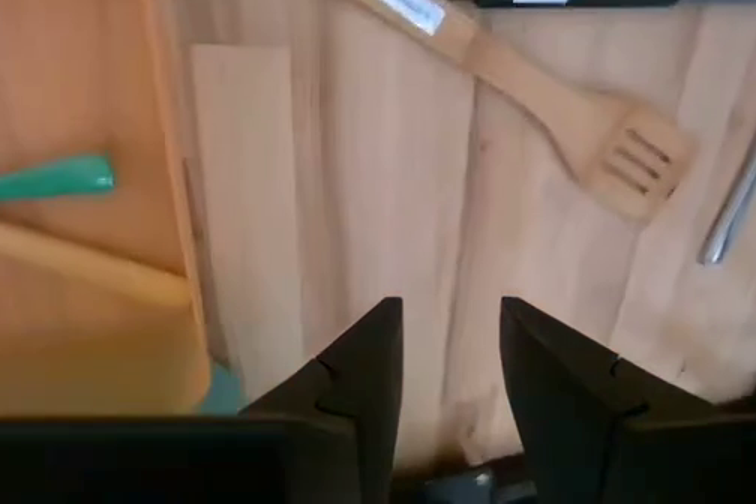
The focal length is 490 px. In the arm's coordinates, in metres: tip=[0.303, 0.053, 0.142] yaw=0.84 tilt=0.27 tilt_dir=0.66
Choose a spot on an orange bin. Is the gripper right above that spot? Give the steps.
Orange bin: pixel (47, 129)
Going straight down, the gripper lands at: (349, 162)
Offset right in the image ≈ -0.128 m
Offset up in the image ≈ 0.025 m
Image right, in the arm's axes = (cos(yaw), sin(yaw)) = (cos(0.84), sin(0.84)) = (0.667, 0.745)
Image up, in the arm's axes = (-sin(yaw), cos(yaw)) = (-0.745, 0.667)
Move = offset right × image right + offset up × image up = -0.128 × (0.667, 0.745) + 0.025 × (-0.745, 0.667) = (-0.104, -0.079) m
New position = tip + move = (0.303, 0.053) + (-0.104, -0.079) = (0.199, -0.026) m
Distance to move = √((-0.104)² + (-0.079)²) = 0.131 m
Lined up (within 0.02 m)? 0.131 ≥ 0.02, so no
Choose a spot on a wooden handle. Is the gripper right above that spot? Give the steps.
Wooden handle: pixel (60, 257)
Going straight down, the gripper lands at: (349, 162)
Offset right in the image ≈ -0.134 m
Offset up in the image ≈ -0.030 m
Image right, in the arm's axes = (cos(yaw), sin(yaw)) = (cos(0.84), sin(0.84)) = (0.667, 0.745)
Image up, in the arm's axes = (-sin(yaw), cos(yaw)) = (-0.745, 0.667)
Move = offset right × image right + offset up × image up = -0.134 × (0.667, 0.745) + (-0.030) × (-0.745, 0.667) = (-0.067, -0.120) m
New position = tip + move = (0.303, 0.053) + (-0.067, -0.120) = (0.236, -0.067) m
Distance to move = √((-0.067)² + (-0.120)²) = 0.137 m
Lined up (within 0.02 m)? 0.137 ≥ 0.02, so no
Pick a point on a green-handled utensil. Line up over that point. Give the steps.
Green-handled utensil: pixel (29, 185)
Going straight down, the gripper lands at: (349, 162)
Offset right in the image ≈ -0.136 m
Offset up in the image ≈ 0.004 m
Image right, in the arm's axes = (cos(yaw), sin(yaw)) = (cos(0.84), sin(0.84)) = (0.667, 0.745)
Image up, in the arm's axes = (-sin(yaw), cos(yaw)) = (-0.745, 0.667)
Move = offset right × image right + offset up × image up = -0.136 × (0.667, 0.745) + 0.004 × (-0.745, 0.667) = (-0.094, -0.099) m
New position = tip + move = (0.303, 0.053) + (-0.094, -0.099) = (0.209, -0.046) m
Distance to move = √((-0.094)² + (-0.099)²) = 0.137 m
Already lined up (within 0.02 m)? 0.137 ≥ 0.02, so no
